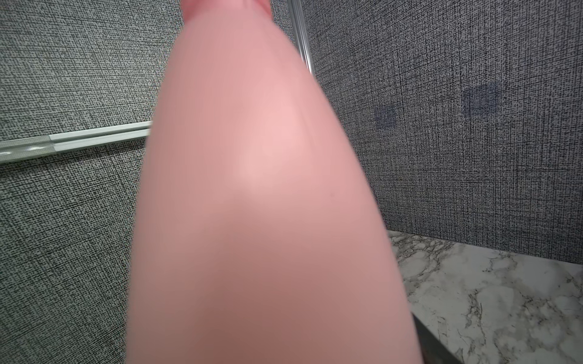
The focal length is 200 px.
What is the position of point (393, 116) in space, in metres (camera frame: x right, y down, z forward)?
(0.297, -0.195, 0.616)

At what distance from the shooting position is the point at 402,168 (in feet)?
2.121

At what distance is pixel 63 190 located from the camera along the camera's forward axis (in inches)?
14.89

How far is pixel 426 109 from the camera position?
553 millimetres

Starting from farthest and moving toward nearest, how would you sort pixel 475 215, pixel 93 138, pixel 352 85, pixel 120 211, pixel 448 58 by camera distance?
pixel 352 85, pixel 475 215, pixel 448 58, pixel 120 211, pixel 93 138

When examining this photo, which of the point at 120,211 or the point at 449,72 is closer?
the point at 120,211

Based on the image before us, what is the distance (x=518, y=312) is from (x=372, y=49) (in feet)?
2.158

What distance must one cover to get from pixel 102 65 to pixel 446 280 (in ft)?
2.740

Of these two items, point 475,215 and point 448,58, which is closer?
point 448,58

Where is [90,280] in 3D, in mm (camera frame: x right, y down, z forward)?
(-418, 182, 409)

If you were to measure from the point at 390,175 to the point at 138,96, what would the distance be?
0.723 meters

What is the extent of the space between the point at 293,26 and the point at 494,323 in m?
0.928

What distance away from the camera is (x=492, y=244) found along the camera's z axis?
54.6cm

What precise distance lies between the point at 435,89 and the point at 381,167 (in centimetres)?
25.5

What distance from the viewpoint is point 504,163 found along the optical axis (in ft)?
1.567

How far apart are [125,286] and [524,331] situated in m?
0.757

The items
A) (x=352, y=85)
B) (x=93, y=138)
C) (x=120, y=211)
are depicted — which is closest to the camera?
(x=93, y=138)

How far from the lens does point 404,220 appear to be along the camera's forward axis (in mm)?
694

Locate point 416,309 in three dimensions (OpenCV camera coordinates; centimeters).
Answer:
(23.8, 23.1, 40.0)

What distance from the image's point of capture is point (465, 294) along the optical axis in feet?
1.330

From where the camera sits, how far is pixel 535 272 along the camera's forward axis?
411 mm

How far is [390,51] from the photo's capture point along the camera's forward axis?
1.867ft

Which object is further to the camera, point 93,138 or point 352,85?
point 352,85
